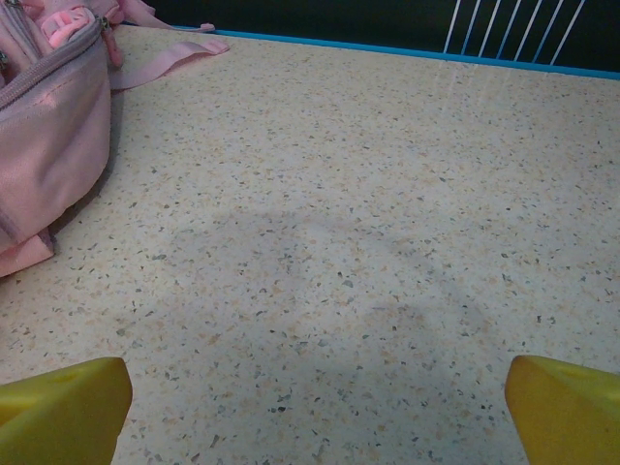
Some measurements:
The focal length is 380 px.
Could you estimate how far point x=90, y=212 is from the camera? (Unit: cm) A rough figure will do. Estimated at 22 cm.
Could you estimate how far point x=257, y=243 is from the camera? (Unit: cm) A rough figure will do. Estimated at 21 cm.
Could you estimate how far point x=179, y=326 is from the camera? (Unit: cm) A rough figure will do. Estimated at 18 cm.
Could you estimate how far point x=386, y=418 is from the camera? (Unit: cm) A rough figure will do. Estimated at 15 cm.
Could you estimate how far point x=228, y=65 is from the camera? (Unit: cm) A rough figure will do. Estimated at 35 cm.
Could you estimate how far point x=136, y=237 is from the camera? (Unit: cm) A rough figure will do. Estimated at 21 cm.
